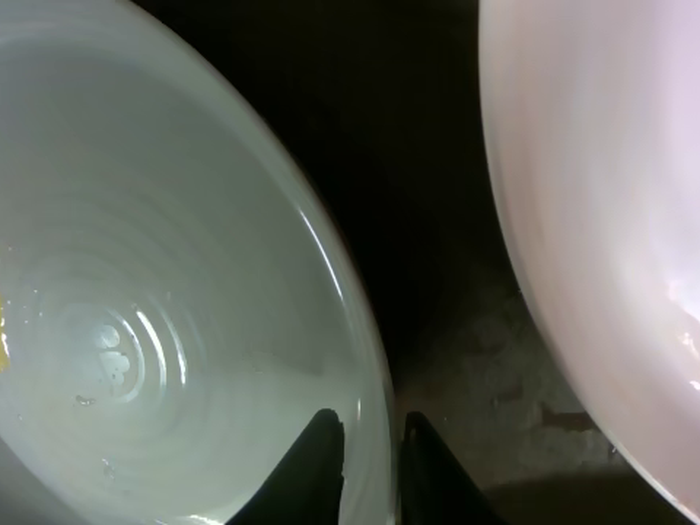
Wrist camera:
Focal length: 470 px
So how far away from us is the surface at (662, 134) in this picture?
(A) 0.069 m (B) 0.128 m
A
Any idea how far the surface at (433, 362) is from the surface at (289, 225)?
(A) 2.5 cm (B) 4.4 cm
B
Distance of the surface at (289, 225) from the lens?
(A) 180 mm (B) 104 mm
B
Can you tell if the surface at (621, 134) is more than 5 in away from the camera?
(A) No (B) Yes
A
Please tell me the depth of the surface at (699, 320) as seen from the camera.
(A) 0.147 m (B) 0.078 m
B
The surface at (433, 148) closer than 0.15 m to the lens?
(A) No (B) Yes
B
